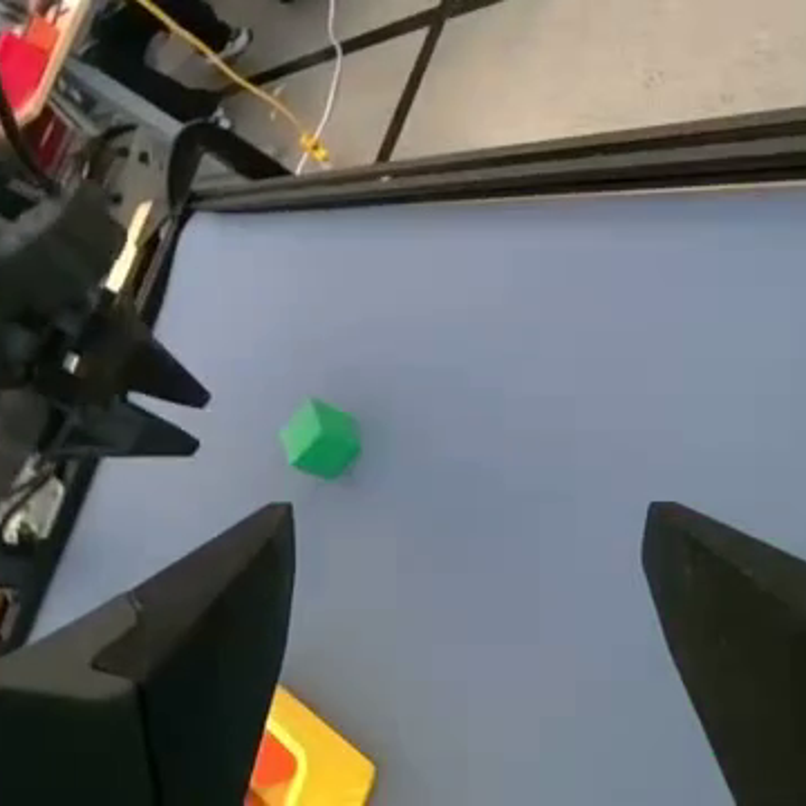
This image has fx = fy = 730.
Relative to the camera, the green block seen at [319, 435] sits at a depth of 0.395m.
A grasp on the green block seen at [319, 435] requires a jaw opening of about 0.041m.
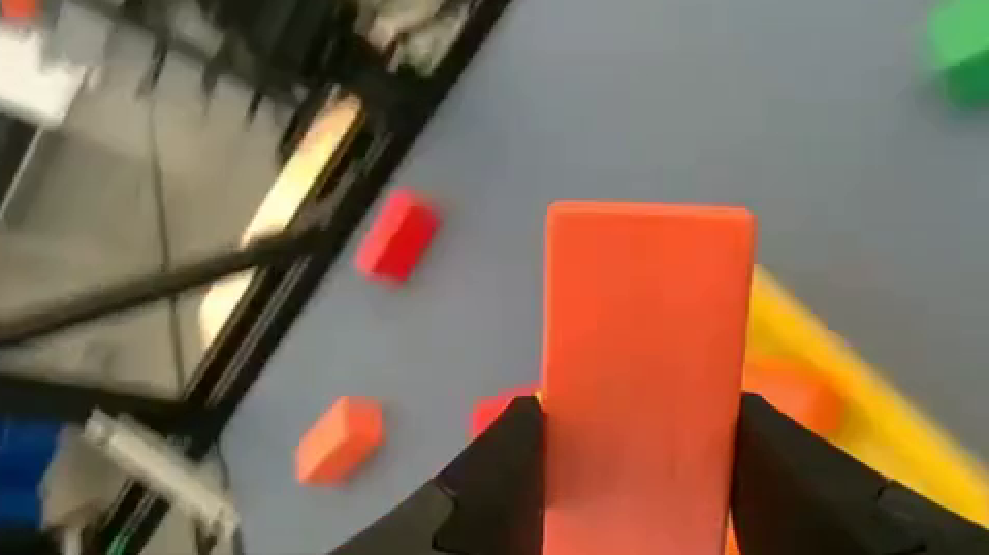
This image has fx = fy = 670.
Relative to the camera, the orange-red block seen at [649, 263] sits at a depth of 0.097m.
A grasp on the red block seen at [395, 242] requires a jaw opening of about 0.039m.
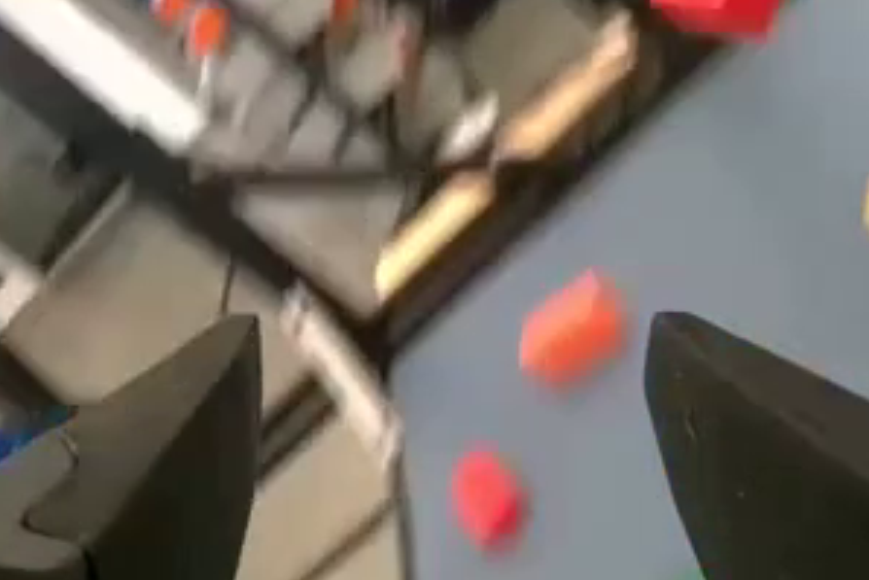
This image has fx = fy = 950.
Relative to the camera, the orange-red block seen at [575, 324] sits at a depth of 0.587m.
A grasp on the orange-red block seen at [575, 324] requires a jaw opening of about 0.074m.
